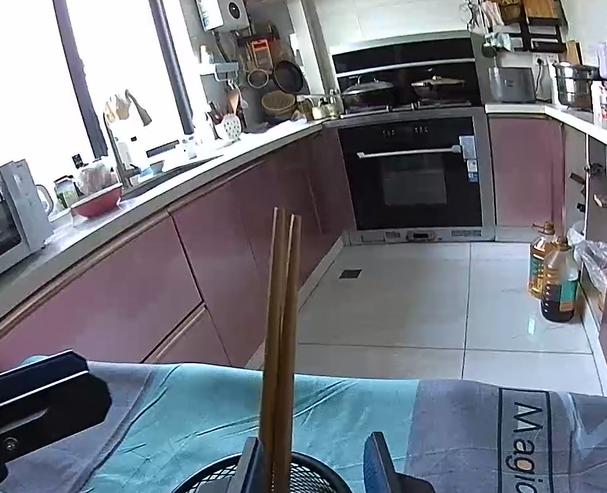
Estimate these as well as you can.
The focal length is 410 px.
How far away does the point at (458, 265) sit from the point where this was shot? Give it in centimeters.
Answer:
Approx. 201.2cm.
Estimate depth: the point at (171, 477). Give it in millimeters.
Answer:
Approx. 260mm.
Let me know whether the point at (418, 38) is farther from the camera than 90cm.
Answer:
Yes.
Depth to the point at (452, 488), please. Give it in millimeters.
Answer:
Approx. 199mm.
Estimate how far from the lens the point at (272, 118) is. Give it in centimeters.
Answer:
Approx. 264.3cm.
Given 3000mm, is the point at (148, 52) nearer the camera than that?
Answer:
Yes.
